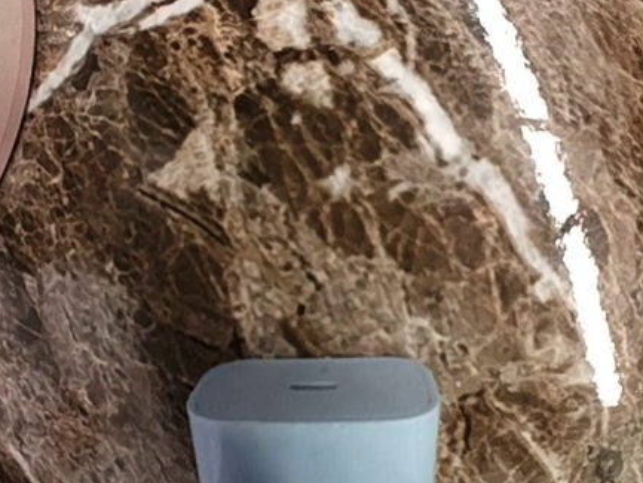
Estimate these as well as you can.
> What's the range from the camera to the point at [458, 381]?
10 cm or so.
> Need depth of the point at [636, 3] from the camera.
Close to 8 cm.
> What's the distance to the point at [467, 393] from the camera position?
The camera is 10 cm from the point at [467, 393].
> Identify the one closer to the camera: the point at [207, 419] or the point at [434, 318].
The point at [207, 419] is nearer.
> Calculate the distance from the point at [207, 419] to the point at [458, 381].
Approximately 5 cm.
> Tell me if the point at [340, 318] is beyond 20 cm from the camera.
no
